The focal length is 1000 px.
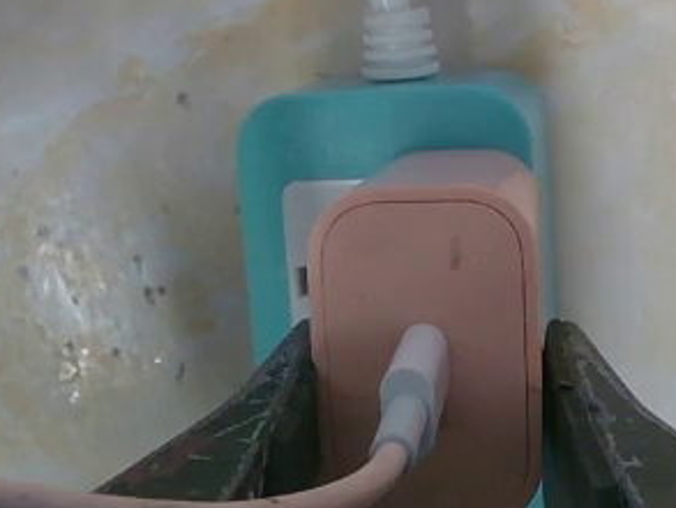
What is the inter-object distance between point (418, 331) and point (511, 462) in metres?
0.032

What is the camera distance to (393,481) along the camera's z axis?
8.9cm

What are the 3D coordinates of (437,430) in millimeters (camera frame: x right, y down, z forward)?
(12, 20, 114)

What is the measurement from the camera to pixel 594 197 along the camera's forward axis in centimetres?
18.9

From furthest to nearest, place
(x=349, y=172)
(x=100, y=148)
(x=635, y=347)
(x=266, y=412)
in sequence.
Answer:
(x=100, y=148), (x=635, y=347), (x=349, y=172), (x=266, y=412)

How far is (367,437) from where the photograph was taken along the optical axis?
9.9cm

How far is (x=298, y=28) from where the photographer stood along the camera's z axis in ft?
0.654

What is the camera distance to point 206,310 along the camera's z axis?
21.6 cm

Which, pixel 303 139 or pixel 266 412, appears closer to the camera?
pixel 266 412

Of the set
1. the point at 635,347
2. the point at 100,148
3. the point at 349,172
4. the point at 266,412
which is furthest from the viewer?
the point at 100,148

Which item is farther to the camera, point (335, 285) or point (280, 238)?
point (280, 238)

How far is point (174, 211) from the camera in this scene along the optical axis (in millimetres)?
214

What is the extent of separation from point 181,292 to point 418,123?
0.081 m

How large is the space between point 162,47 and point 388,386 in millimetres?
118

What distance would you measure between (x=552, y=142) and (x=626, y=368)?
47mm

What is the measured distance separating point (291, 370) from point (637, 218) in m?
0.093

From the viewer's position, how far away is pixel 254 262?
16.7 centimetres

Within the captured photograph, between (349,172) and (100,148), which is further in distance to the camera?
(100,148)

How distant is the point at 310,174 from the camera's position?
0.531 feet

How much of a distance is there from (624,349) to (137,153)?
0.352 feet

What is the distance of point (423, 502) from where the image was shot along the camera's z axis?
0.097 m

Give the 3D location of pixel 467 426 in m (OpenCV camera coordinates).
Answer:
(0.013, 0.018, 0.102)

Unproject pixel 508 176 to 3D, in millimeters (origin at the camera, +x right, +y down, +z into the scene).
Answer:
(23, -10, 130)
